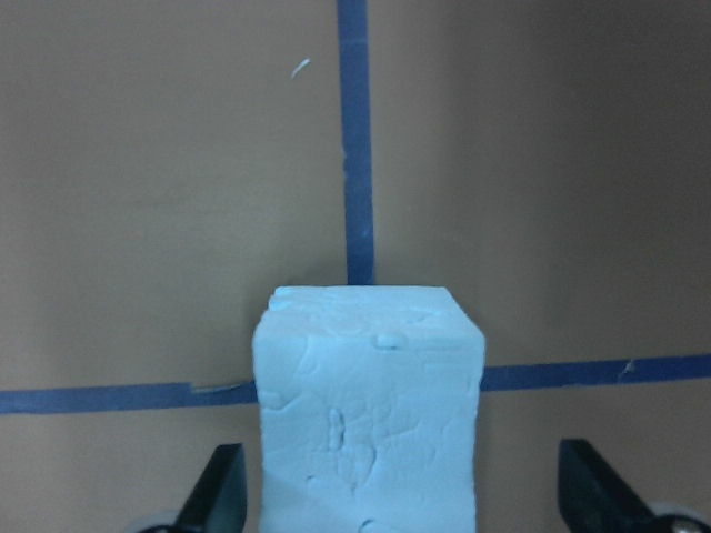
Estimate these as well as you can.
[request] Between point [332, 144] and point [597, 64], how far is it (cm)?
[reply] 9.5 cm
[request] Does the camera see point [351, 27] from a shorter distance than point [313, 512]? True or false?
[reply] false
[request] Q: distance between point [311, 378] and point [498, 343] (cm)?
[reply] 9.1 cm
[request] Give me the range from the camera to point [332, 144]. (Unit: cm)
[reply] 17.9 cm
